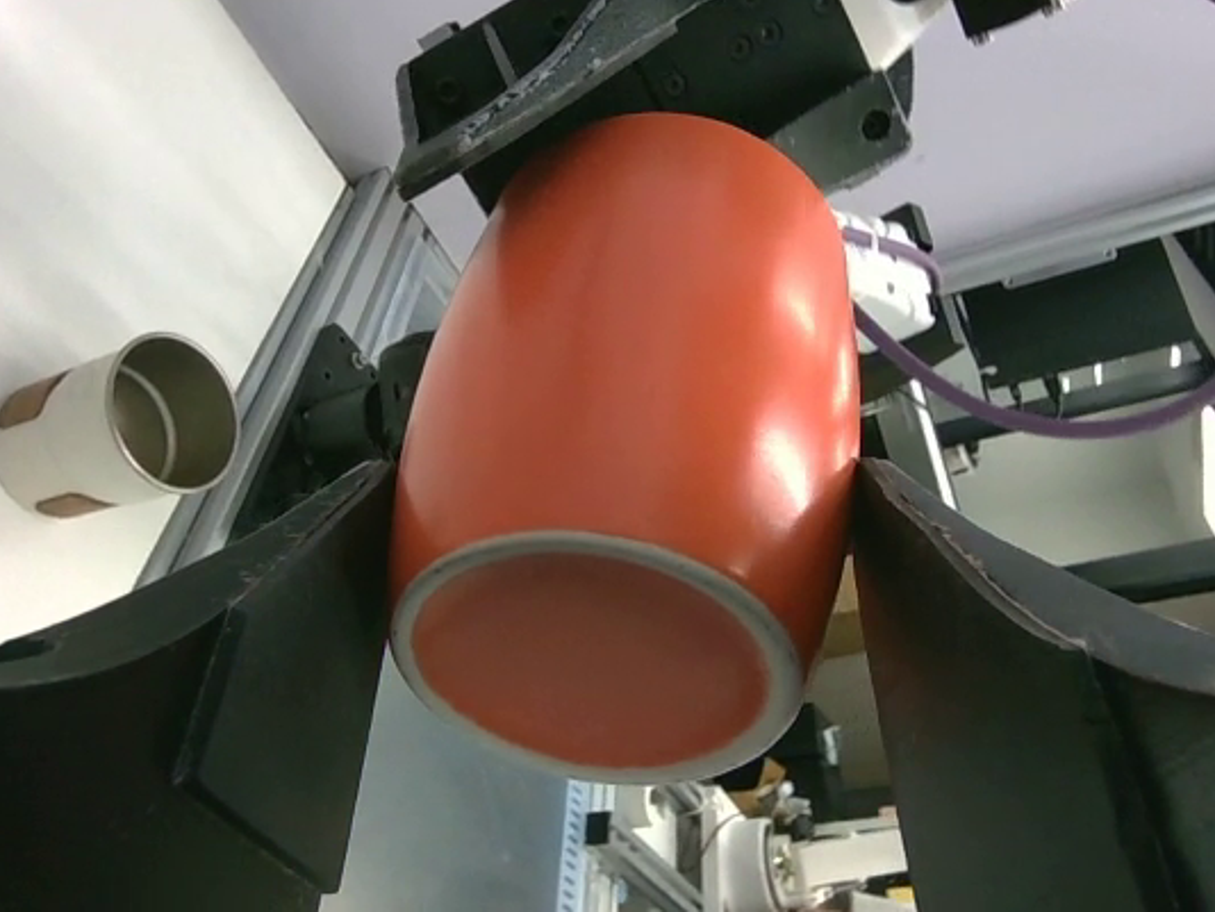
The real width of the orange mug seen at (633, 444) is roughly 6.8 cm.
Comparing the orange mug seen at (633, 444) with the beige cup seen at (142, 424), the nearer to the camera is the orange mug.
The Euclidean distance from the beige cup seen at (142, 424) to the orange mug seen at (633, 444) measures 41.2 cm.
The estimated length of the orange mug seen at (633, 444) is 12.0 cm.
